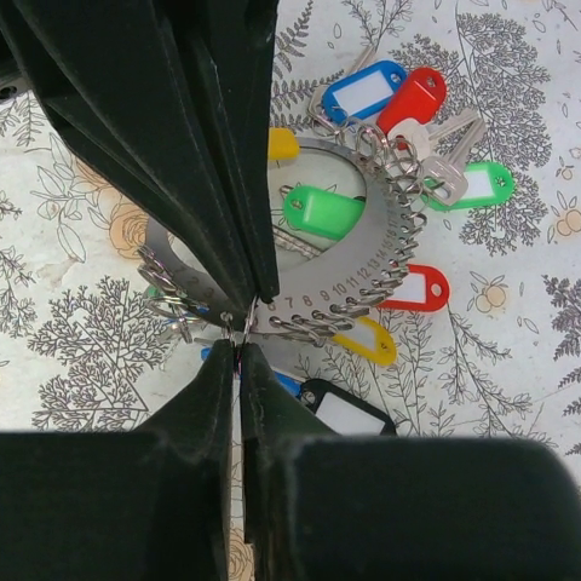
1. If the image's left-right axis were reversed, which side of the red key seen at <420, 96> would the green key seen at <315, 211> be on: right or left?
Right.
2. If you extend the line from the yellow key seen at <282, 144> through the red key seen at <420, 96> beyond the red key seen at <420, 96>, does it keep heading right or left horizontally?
Right.
